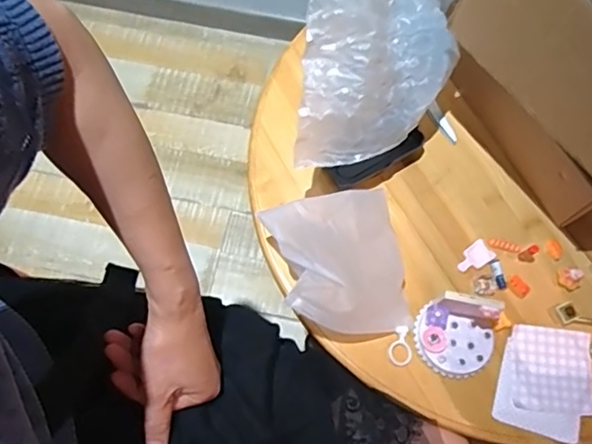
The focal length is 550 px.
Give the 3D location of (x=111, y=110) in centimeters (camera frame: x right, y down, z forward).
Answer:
(-11.9, -7.2, 35.9)

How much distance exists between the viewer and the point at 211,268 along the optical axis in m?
1.079

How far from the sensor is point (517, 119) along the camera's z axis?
0.593 metres

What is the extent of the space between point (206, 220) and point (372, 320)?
64.8 cm

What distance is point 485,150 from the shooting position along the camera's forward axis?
62.9 cm

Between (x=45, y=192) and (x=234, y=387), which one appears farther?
(x=45, y=192)

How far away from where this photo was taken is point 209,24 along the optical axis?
4.106 ft

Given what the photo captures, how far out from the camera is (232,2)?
117.0 centimetres

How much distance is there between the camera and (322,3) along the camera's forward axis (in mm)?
472

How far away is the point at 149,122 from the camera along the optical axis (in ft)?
3.905

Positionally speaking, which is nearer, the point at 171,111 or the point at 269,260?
the point at 269,260

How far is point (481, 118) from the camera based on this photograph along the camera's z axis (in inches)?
24.72

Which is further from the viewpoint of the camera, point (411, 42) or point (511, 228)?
point (511, 228)

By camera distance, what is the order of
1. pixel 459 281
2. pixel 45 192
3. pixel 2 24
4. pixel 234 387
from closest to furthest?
pixel 2 24, pixel 234 387, pixel 459 281, pixel 45 192

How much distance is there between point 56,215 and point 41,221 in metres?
0.030

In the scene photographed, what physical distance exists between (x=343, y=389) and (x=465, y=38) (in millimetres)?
345

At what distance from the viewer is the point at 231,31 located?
1255mm

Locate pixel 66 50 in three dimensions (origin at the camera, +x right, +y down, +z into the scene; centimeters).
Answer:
(-13.8, -10.3, 33.2)

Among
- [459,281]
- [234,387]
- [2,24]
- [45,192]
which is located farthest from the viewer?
[45,192]

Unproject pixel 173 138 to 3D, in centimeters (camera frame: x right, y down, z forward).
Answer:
(-26.0, -17.7, 117.8)

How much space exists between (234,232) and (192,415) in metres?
0.645

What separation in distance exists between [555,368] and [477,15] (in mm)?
337

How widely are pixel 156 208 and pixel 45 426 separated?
16.4 centimetres
